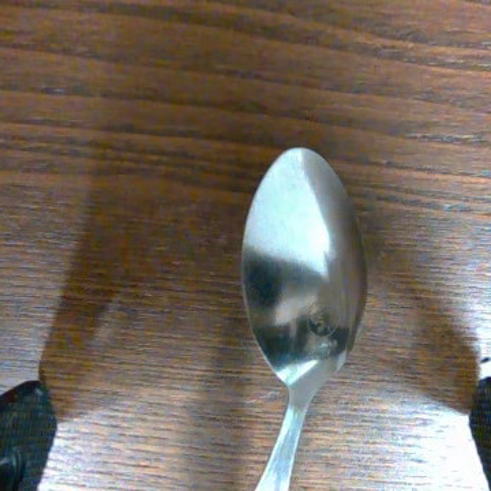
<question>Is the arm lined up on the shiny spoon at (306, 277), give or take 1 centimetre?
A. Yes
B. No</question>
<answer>B</answer>
